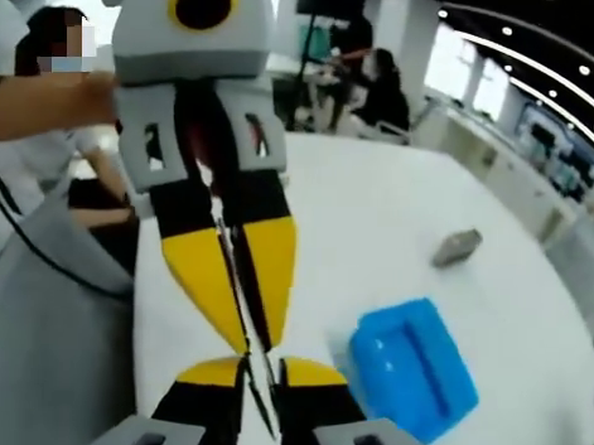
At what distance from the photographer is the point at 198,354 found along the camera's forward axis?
0.825 ft

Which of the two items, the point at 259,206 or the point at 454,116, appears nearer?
the point at 259,206

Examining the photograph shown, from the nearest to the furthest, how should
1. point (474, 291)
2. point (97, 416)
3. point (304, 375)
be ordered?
point (304, 375) → point (97, 416) → point (474, 291)

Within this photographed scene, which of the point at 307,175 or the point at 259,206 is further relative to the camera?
the point at 307,175

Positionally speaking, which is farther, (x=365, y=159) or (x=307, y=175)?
(x=365, y=159)

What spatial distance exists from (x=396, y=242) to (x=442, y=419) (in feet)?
1.060

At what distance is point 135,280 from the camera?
29.6 centimetres

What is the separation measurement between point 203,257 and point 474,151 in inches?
124.43

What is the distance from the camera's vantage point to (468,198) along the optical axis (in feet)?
2.431

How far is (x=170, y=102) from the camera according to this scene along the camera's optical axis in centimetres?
10.6

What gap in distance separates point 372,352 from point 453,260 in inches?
12.53

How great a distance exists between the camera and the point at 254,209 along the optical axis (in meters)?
0.101

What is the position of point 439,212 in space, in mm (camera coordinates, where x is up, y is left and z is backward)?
(25, -365, -613)

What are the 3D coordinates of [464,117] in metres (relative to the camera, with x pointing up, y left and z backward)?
(1.385, -2.323, -2.904)

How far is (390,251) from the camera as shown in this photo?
45.8 centimetres

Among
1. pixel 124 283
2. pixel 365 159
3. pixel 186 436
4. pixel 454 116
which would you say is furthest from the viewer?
pixel 454 116

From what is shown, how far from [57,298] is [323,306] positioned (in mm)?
315

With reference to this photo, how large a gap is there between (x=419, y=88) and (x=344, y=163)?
3.227m

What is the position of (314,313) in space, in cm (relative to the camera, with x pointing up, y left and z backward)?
(-11.6, -2.5, -33.0)

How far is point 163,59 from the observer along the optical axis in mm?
94

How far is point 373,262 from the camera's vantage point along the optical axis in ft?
1.394

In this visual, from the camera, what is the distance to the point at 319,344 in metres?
0.298

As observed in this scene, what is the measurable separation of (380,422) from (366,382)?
0.833 feet
